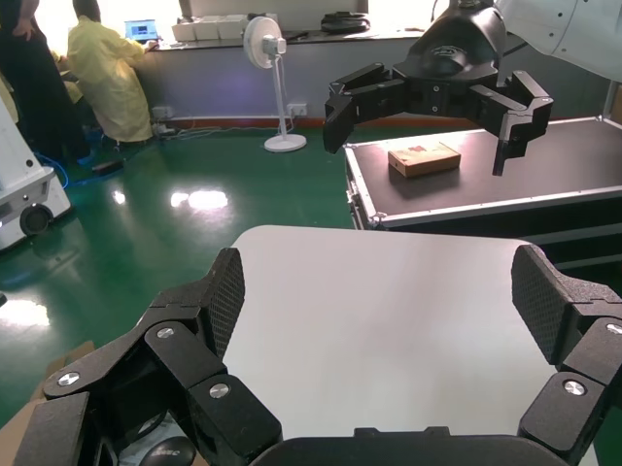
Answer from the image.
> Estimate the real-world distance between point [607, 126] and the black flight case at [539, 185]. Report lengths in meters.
~0.85 m
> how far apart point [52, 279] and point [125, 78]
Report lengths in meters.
~1.94 m
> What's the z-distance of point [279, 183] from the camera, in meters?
~3.15 m
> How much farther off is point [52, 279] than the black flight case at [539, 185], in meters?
~0.85 m
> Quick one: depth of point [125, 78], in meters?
~3.55 m
